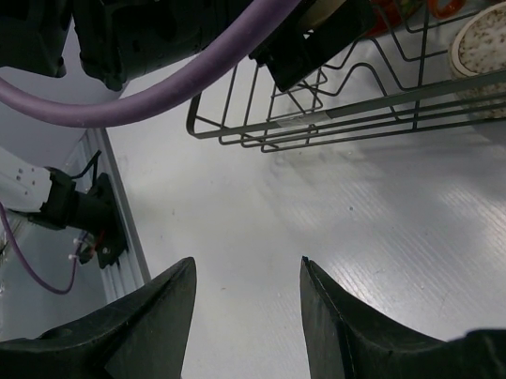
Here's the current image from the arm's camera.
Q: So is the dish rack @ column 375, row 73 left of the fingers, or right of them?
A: right
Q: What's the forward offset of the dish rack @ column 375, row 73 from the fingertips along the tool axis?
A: 0.255 m
